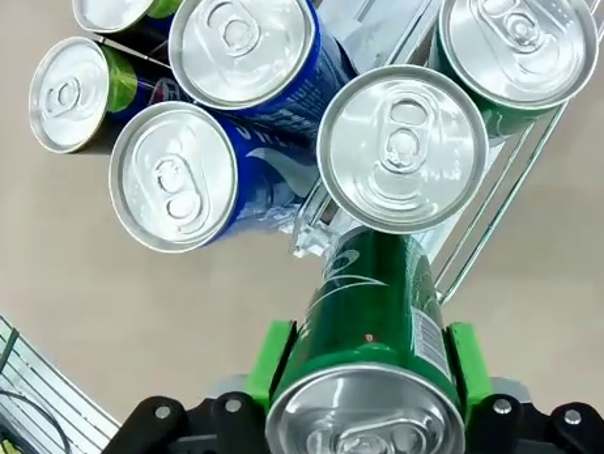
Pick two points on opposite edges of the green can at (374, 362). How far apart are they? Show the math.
Physical span ≈ 4.0 cm
Edge pixels: (286, 362), (447, 362)
Apparent span = 447 − 286 = 161 px
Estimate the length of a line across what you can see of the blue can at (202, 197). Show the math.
Physical span ≈ 4.7 cm
Edge pixels: (183, 251), (230, 120)
Apparent span = √((230 − 183)² + (251 − 120)²) = 139 px
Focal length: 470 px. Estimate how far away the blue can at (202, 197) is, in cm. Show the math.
Depth = focal length × physical span / apparent span = 470 × 4.7 / 139 = 15.9 cm
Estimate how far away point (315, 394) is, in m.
0.100
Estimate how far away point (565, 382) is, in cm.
28.3
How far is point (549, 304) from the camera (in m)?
0.280
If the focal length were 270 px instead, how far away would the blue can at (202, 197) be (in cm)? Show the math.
Depth = focal length × physical span / apparent span = 270 × 4.7 / 139 = 9.1 cm
